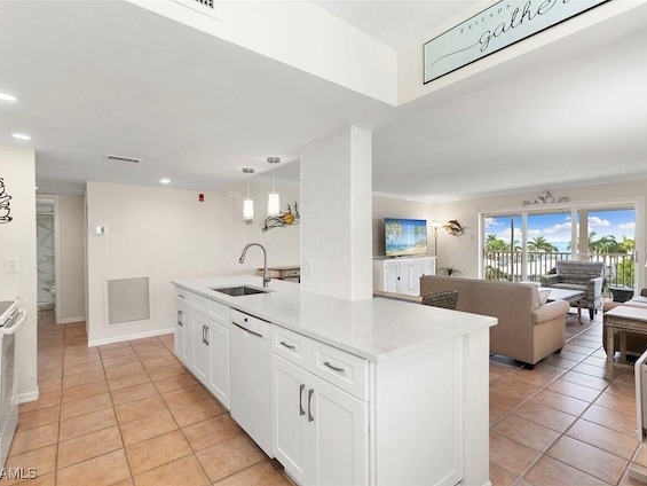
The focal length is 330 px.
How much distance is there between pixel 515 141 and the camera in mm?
3532

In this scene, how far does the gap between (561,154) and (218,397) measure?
4679 millimetres

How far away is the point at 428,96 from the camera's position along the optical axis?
6.23ft

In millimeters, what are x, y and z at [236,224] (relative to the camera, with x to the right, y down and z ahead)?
(-1457, -316, 5514)

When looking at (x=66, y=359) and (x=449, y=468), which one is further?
(x=66, y=359)

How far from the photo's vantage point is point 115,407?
8.92ft

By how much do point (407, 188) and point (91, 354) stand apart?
5.91m

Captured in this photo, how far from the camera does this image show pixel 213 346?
2.63 meters

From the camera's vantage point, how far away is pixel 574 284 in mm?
5650

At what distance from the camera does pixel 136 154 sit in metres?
3.14

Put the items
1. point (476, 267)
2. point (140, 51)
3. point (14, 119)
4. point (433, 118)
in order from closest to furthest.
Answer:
point (140, 51) < point (14, 119) < point (433, 118) < point (476, 267)

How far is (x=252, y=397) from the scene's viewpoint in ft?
6.89

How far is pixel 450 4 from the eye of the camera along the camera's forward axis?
1606 mm

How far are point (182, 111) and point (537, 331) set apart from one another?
370 centimetres

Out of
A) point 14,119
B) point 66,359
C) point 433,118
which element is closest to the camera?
point 14,119

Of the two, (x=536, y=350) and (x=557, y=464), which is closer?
(x=557, y=464)

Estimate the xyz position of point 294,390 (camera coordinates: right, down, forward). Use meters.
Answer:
(-0.15, 0.76, 1.70)

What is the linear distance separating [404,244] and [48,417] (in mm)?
6583

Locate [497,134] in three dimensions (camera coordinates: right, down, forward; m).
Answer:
(1.74, -1.08, 3.29)

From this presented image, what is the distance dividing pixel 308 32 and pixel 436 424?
199 centimetres

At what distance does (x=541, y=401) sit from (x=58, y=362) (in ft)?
16.1

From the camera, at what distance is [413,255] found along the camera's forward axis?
25.8 feet
